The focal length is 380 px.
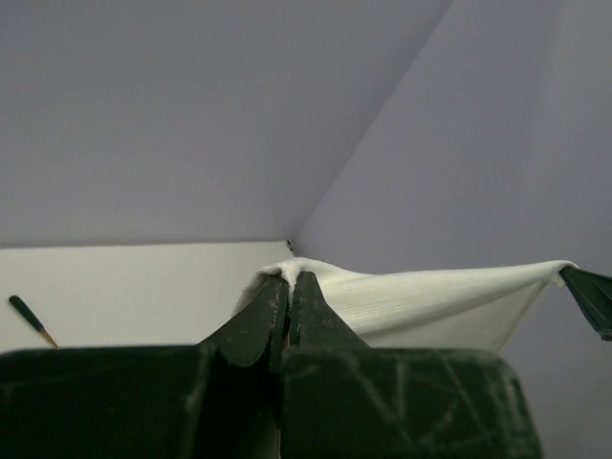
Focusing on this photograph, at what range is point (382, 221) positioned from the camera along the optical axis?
3.364ft

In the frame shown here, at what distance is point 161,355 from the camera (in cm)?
3.3

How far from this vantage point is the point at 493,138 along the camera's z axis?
0.813 m

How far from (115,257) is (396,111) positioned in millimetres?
767

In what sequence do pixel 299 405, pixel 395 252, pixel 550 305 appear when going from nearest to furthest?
pixel 299 405 < pixel 550 305 < pixel 395 252

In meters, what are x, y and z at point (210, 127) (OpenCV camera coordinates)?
(-0.202, -0.221, 0.771)

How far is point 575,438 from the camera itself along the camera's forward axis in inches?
27.07

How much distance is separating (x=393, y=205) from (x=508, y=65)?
1.323ft

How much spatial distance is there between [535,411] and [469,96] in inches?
26.71

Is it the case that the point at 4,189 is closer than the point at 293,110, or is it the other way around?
the point at 4,189

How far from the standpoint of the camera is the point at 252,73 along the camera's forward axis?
728 mm

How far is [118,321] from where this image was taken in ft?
2.256

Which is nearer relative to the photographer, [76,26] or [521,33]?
[76,26]

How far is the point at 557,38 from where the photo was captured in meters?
0.721

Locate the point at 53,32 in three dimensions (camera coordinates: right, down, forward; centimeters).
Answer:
(-35.7, -28.3, 51.7)

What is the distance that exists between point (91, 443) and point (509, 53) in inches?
37.60

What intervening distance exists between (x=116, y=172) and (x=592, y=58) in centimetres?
92.6

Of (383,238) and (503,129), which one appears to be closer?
(503,129)

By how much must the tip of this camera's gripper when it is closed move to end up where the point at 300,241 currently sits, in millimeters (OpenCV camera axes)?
(-20, 5, 1083)

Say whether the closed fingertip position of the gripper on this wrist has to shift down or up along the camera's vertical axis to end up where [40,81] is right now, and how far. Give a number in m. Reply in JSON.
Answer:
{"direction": "up", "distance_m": 0.245}

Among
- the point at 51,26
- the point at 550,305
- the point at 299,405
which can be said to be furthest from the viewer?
the point at 550,305

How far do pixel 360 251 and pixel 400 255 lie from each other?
129 mm

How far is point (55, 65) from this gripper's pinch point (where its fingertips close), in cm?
60.6

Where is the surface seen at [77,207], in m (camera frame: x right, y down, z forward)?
(-0.459, -0.055, 0.738)

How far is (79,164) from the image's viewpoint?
0.679m

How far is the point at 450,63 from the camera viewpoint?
87.1 centimetres

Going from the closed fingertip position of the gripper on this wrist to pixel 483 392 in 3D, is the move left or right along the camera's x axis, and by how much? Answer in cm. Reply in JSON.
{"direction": "right", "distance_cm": 2.0}
